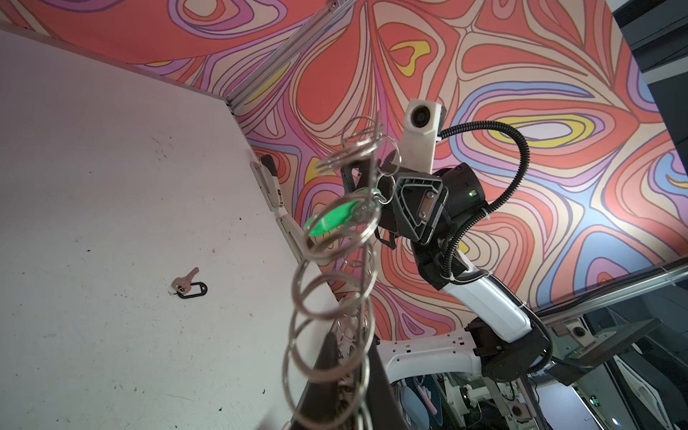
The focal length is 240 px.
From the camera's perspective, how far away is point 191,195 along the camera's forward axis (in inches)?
18.78

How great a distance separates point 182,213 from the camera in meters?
0.443

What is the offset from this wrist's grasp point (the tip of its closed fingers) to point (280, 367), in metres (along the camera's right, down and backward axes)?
(-0.129, 0.235, -0.376)

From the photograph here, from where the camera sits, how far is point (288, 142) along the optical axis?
805mm

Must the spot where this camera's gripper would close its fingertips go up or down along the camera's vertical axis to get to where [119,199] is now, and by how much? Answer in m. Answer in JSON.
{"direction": "up", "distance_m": 0.067}

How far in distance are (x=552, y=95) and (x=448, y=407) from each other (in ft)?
4.181

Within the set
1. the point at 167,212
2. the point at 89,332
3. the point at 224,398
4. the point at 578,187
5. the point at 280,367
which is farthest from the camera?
the point at 578,187

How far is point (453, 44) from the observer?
0.644m

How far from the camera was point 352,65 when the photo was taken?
2.349 ft

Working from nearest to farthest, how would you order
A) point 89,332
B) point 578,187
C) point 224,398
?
point 89,332 → point 224,398 → point 578,187

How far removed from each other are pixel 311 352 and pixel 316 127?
1.963 feet

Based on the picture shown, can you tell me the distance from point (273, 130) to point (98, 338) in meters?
0.664

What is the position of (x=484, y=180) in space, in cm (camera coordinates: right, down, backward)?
(38.9, -8.0, -67.7)

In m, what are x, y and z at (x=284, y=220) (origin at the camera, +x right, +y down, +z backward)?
(-0.177, 0.025, -0.693)

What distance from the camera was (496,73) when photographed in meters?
0.628

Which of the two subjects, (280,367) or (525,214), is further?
(525,214)

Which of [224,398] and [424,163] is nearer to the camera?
[424,163]

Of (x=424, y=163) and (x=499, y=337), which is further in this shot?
(x=499, y=337)

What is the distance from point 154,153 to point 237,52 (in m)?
0.379

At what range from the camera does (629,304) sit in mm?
650

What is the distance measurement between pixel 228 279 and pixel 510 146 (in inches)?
29.50

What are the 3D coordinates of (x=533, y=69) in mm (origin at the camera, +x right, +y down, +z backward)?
(471, -333, -605)

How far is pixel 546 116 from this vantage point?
0.615m

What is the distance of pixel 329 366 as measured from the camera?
0.074 metres

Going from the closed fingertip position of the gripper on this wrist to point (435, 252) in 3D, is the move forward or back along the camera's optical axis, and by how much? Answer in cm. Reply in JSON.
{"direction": "forward", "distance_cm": 24.6}

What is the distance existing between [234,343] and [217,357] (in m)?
0.037

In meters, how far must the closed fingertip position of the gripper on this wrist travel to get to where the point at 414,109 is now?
0.248
